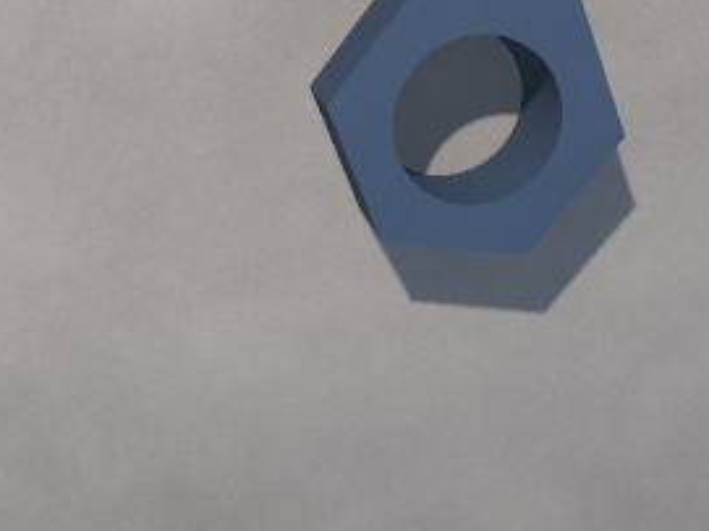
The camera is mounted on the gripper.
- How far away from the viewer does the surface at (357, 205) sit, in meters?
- The depth is 0.203 meters.
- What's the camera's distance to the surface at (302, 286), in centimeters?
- That's 20.5 centimeters.
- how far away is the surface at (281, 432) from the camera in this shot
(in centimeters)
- That's 21.3 centimeters.
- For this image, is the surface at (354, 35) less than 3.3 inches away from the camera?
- no
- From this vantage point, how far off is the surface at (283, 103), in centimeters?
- The surface at (283, 103) sits about 19.6 centimeters away.
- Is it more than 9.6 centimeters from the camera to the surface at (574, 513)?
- yes
